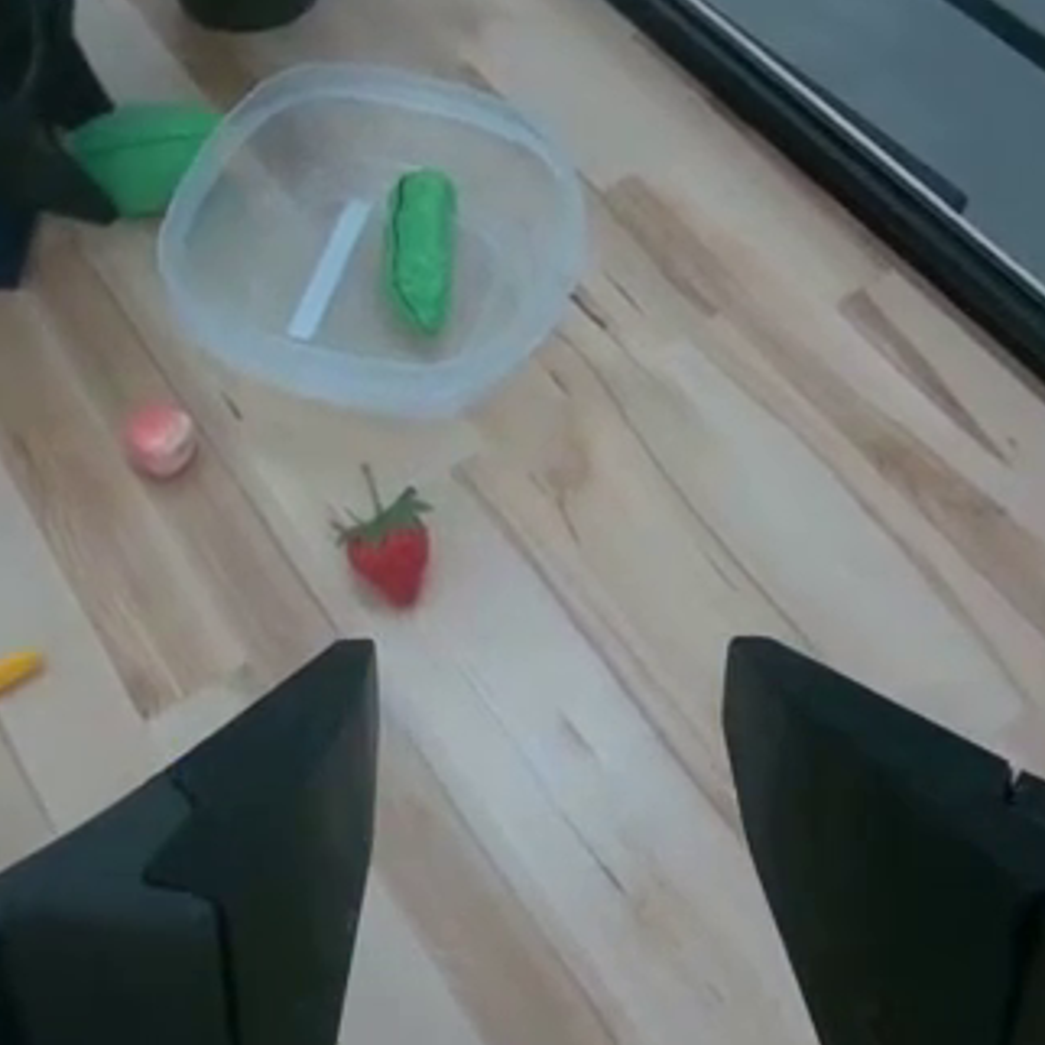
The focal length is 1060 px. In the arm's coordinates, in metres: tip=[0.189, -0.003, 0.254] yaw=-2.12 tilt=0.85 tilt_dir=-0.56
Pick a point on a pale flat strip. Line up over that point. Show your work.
Pale flat strip: at (332, 264)
Going straight down, the gripper lands at: (466, 937)
Offset right in the image ~ -0.062 m
Offset up in the image ~ 0.291 m
Image right, in the arm's axes = (cos(yaw), sin(yaw)) = (cos(-2.12), sin(-2.12)) = (-0.522, -0.853)
Image up, in the arm's axes = (-sin(yaw), cos(yaw)) = (0.853, -0.522)
Move = offset right * image right + offset up * image up = -0.062 * (-0.522, -0.853) + 0.291 * (0.853, -0.522) = (0.281, -0.099) m
Target = tip + move = (0.189, -0.003) + (0.281, -0.099) = (0.470, -0.102) m
Distance to move = sqrt(0.281**2 + (-0.099)**2) = 0.298 m
Already lined up (within 0.02 m)? 0.298 >= 0.02, so no
